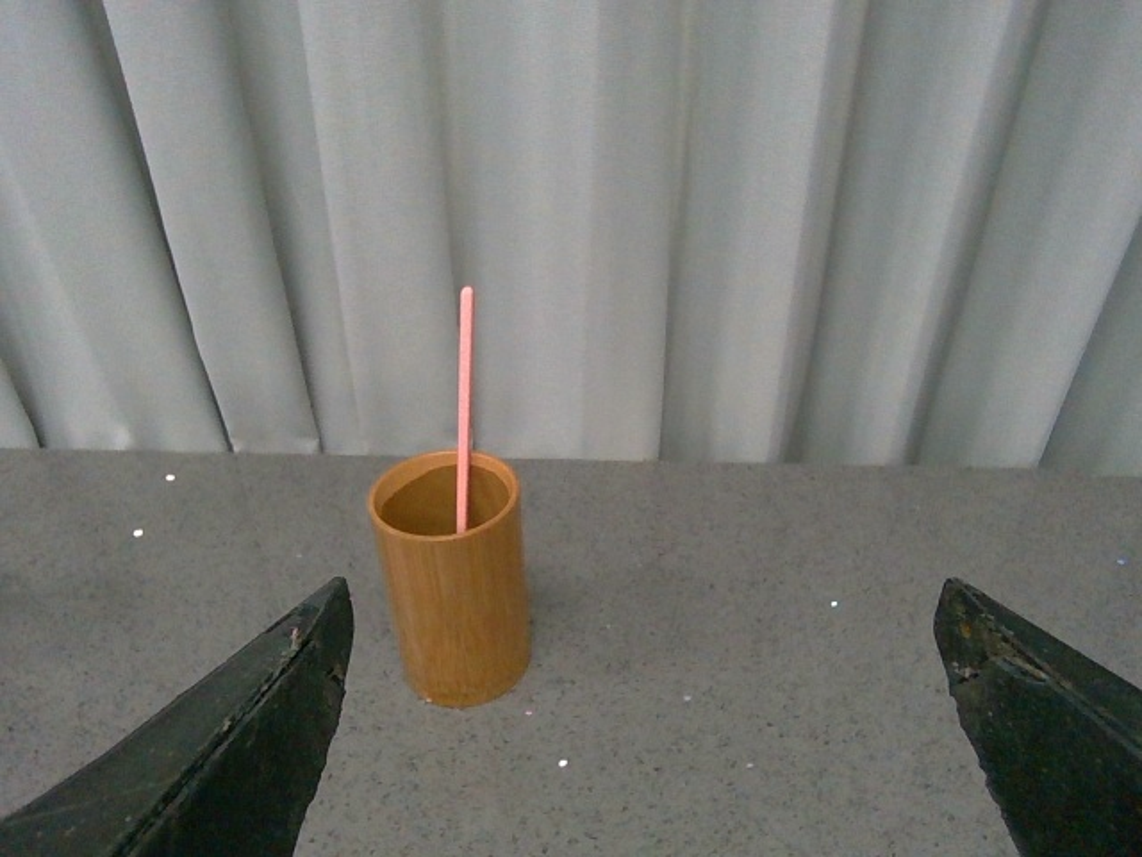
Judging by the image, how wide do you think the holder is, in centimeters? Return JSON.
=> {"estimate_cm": 7.2}
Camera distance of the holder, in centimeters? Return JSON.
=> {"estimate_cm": 36.4}
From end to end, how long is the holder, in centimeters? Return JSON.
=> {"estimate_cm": 15.1}
